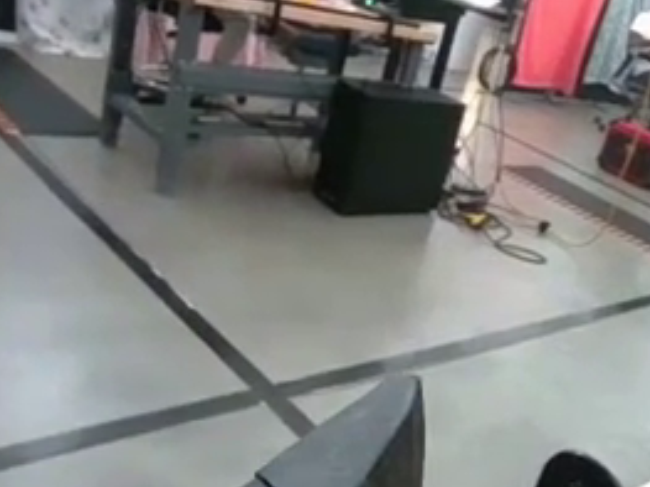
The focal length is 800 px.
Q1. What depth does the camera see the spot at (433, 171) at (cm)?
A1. 374.6 centimetres

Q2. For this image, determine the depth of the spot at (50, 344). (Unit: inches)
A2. 92.1 inches

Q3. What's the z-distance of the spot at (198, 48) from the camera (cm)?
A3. 360.4 centimetres

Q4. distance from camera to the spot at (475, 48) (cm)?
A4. 452.2 centimetres

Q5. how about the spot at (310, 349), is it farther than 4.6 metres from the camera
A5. No

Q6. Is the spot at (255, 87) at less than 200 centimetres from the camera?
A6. No

